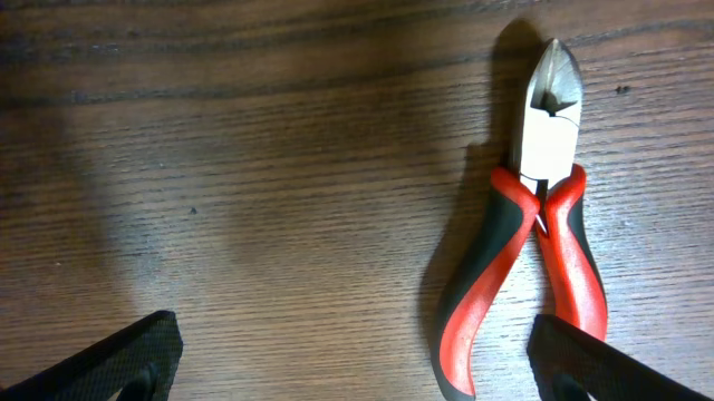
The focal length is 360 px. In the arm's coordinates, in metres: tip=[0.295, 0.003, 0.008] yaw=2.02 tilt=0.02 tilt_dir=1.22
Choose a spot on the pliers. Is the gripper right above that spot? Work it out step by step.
Pliers: at (537, 187)
Going straight down, the gripper lands at: (352, 285)
Error right in the image ≈ 0.045 m
Error up in the image ≈ 0.037 m
Image right, in the arm's axes = (cos(yaw), sin(yaw)) = (cos(2.02), sin(2.02)) = (-0.434, 0.901)
Image up, in the arm's axes = (-sin(yaw), cos(yaw)) = (-0.901, -0.434)
Move = error right × image right + error up × image up = 0.045 × (-0.434, 0.901) + 0.037 × (-0.901, -0.434) = (-0.053, 0.024) m
New position = tip + move = (0.295, 0.003) + (-0.053, 0.024) = (0.242, 0.027) m
Distance to move = √((-0.053)² + 0.024²) = 0.058 m
Lined up (within 0.02 m)? 0.058 ≥ 0.02, so no
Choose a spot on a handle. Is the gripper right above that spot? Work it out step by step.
Handle: at (581, 304)
Going straight down, the gripper lands at: (352, 285)
Error right in the image ≈ 0.064 m
Error up in the image ≈ 0.002 m
Image right, in the arm's axes = (cos(yaw), sin(yaw)) = (cos(2.02), sin(2.02)) = (-0.434, 0.901)
Image up, in the arm's axes = (-sin(yaw), cos(yaw)) = (-0.901, -0.434)
Move = error right × image right + error up × image up = 0.064 × (-0.434, 0.901) + 0.002 × (-0.901, -0.434) = (-0.030, 0.057) m
New position = tip + move = (0.295, 0.003) + (-0.030, 0.057) = (0.265, 0.060) m
Distance to move = √((-0.030)² + 0.057²) = 0.064 m
Lined up (within 0.02 m)? 0.064 ≥ 0.02, so no
